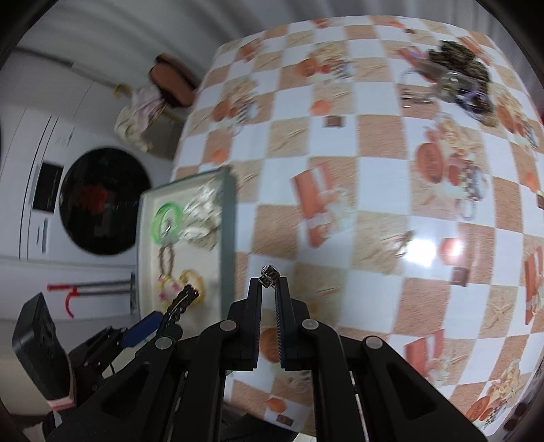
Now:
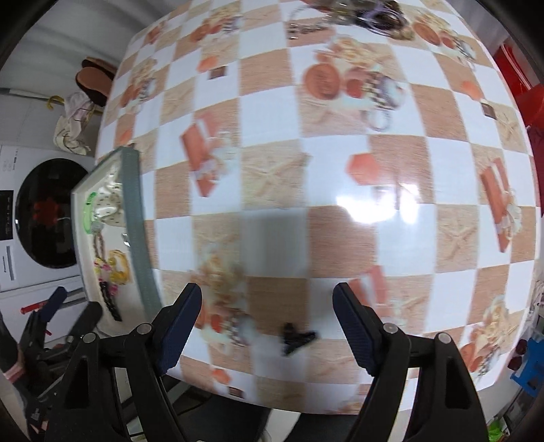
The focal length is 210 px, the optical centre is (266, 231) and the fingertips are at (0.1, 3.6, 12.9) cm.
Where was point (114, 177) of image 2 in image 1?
[211, 200]
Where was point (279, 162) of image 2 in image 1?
[389, 234]
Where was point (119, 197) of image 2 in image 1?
[214, 222]
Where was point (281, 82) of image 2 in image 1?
[396, 153]
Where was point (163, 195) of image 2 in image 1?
[264, 232]
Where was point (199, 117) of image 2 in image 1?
[314, 165]
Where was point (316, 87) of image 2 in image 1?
[425, 168]
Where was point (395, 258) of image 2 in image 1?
[455, 325]
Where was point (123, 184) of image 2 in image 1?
[223, 211]
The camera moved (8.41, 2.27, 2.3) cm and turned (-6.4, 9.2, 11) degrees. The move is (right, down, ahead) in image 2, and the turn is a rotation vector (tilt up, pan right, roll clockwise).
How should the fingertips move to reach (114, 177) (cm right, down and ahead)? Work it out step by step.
Match in image 1: (211, 200)
Lens distortion: too large to triangulate
Depth ≈ 22.2 cm
Right of the camera ≈ -20.6 cm
Down from the camera ≈ -7.3 cm
Offset = (right, down, depth) − fingertips = (-20.6, -7.3, 22.2) − (0.1, 3.6, 12.9) = (-20.7, -10.9, 9.3) cm
Is that point where the fingertips would close? no
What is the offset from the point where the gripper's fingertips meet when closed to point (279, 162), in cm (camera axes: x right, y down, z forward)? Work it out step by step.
Match in image 1: (389, 234)
Lens distortion: too large to triangulate
Depth ≈ 19.5 cm
Right of the camera ≈ 1.3 cm
Down from the camera ≈ -6.7 cm
Offset = (right, down, depth) − fingertips = (1.3, -6.7, 19.5) − (0.1, 3.6, 12.9) = (1.2, -10.3, 6.6) cm
Is that point where the fingertips would close? no
